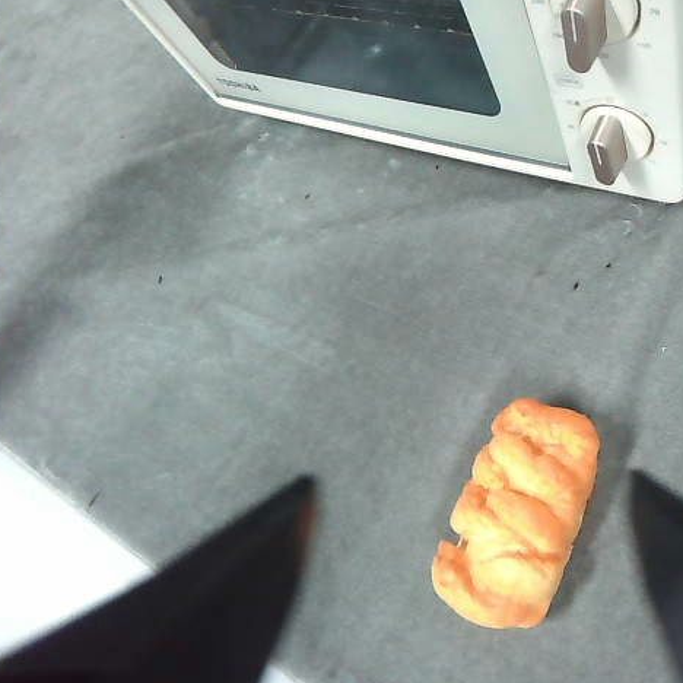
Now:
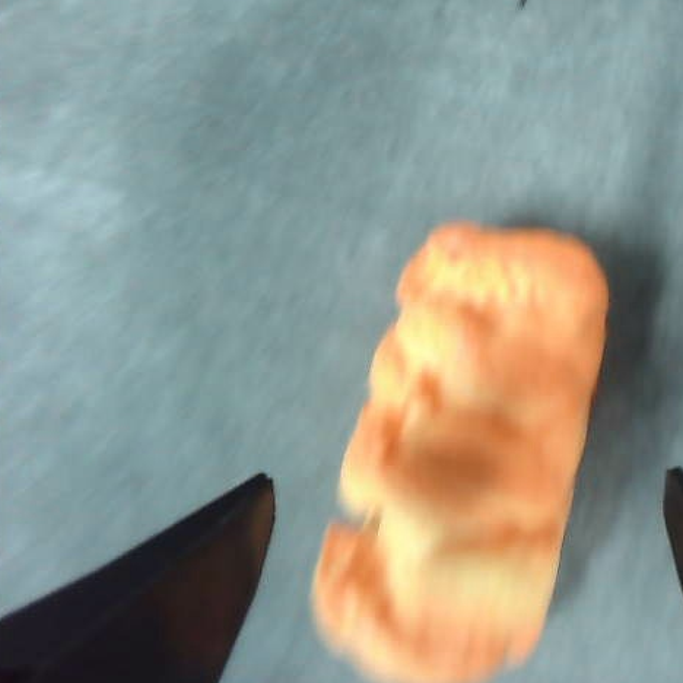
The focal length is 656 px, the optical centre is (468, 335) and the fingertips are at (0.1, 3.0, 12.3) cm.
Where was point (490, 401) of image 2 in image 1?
[534, 487]
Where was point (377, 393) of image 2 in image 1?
[476, 476]
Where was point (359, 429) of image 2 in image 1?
[464, 493]
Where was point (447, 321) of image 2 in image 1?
[516, 445]
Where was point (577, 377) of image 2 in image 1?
[579, 483]
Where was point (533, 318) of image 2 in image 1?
[560, 450]
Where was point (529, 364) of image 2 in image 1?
[555, 472]
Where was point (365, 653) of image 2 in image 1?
[454, 603]
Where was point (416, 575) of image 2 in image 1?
[485, 568]
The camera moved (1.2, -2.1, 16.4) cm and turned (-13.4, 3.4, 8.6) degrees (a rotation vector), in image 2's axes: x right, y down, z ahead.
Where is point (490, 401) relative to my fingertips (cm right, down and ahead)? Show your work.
Same point in image 1: (534, 487)
Lens distortion: small
With the camera's turn undone = (534, 487) rotated by (13.4, -3.4, -8.6) degrees = (504, 323)
Shift in y = 323 − 401 = -78 px
Pixels from centre = 323 − 335 = -12 px
Depth = (focal length × move down − pixels from centre × move ahead) / shift = (656 × (-2.1) − (-12) × 16.4) / (-78) = (-1377.6 − (-196.8)) / (-78) = -1180.8 / (-78) = 15.1 cm
Right of the camera = (x − centre x) × depth / focal length = (490 − 468) × 15.1 / 656 = 0.5 cm
Down from the camera = (y − centre y) × depth / focal length = (401 − 335) × 15.1 / 656 = 1.5 cm
Offset = (right, down, depth) − fingertips = (0.5, 1.5, 15.1) − (0.1, 3.0, 12.3) = (0.4, -1.5, 2.8) cm
Between the fingers? no
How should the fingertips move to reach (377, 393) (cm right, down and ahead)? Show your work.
Same point in image 1: (476, 476)
Lens distortion: small
With the camera's turn undone = (476, 476) rotated by (13.4, -3.4, -8.6) degrees = (446, 321)
Shift in y = 321 − 393 = -72 px
Pixels from centre = 321 − 335 = -14 px
Depth = (focal length × move down − pixels from centre × move ahead) / shift = (656 × (-2.1) − (-14) × 16.4) / (-72) = (-1377.6 − (-229.6)) / (-72) = -1148 / (-72) = 15.9 cm
Right of the camera = (x − centre x) × depth / focal length = (377 − 468) × 15.9 / 656 = -2.2 cm
Down from the camera = (y − centre y) × depth / focal length = (393 − 335) × 15.9 / 656 = 1.4 cm
Offset = (right, down, depth) − fingertips = (-2.2, 1.4, 15.9) − (0.1, 3.0, 12.3) = (-2.3, -1.6, 3.6) cm
Between the fingers? no
